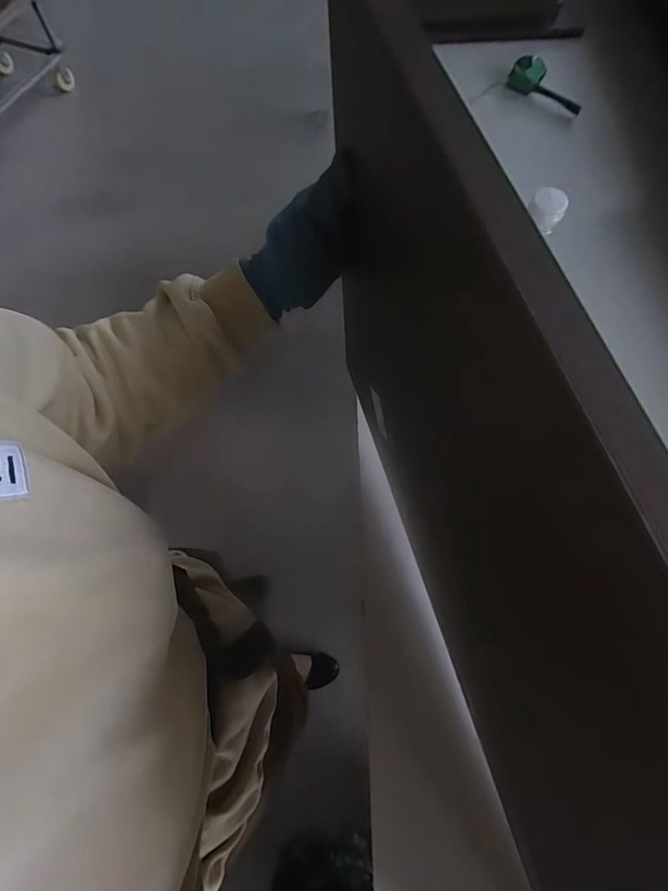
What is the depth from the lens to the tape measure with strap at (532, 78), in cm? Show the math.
Edge pixels: (507, 76), (581, 106)
True size across the line of sight ≈ 17.1 cm
Size in pixels = √((581 − 507)² + (106 − 76)²) = 80 px
Focal length ≈ 420 px
Distance = focal length × true size ÷ size in pixels = 420 × 17.1 ÷ 80 = 89.8 cm
